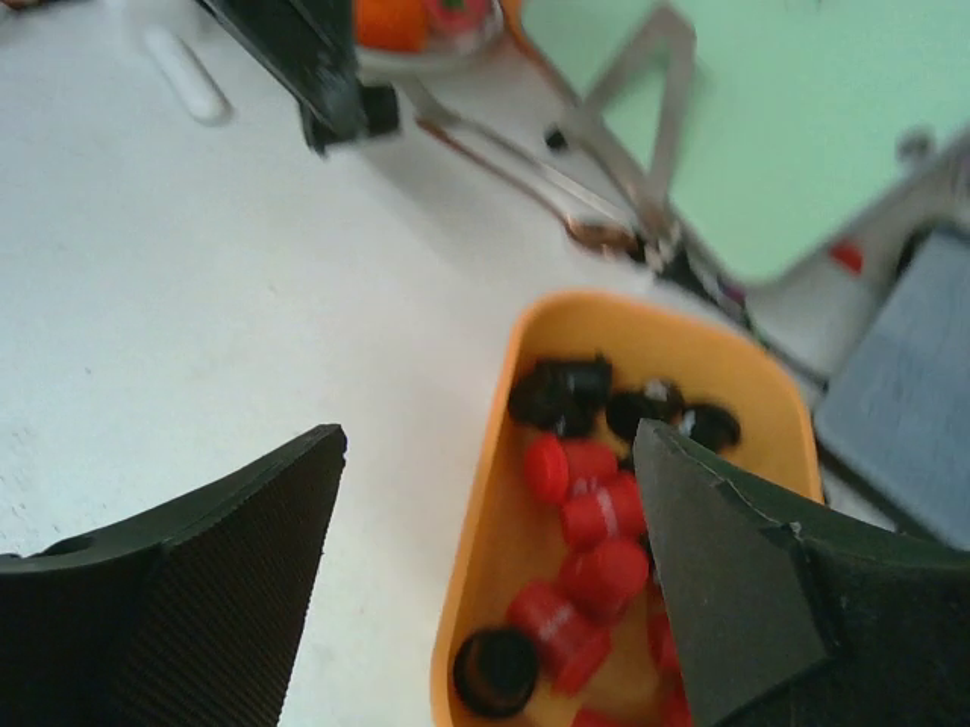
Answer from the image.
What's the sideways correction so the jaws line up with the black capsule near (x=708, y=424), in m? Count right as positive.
0.130
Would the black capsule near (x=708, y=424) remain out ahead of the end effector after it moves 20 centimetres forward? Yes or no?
No
